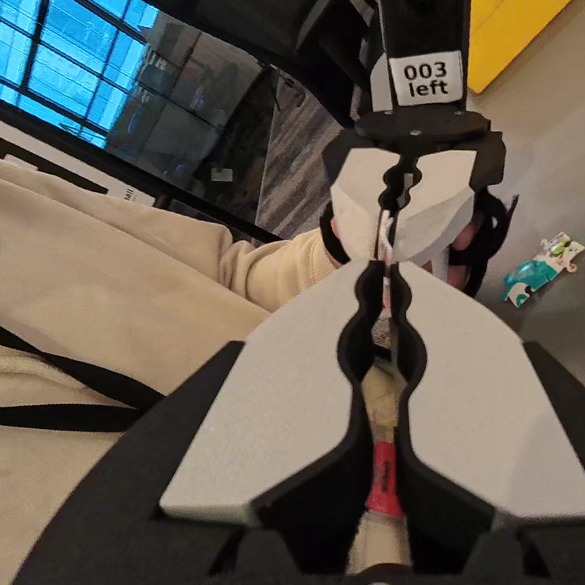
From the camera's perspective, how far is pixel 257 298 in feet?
1.506

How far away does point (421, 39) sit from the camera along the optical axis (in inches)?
8.99

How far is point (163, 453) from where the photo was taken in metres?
0.075

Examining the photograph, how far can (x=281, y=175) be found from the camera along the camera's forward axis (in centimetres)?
336.4

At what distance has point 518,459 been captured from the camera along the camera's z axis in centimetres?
6.4

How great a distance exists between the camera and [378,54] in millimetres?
1028

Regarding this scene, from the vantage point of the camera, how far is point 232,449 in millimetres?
74

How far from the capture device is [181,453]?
0.246 ft

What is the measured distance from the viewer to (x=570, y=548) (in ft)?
0.170
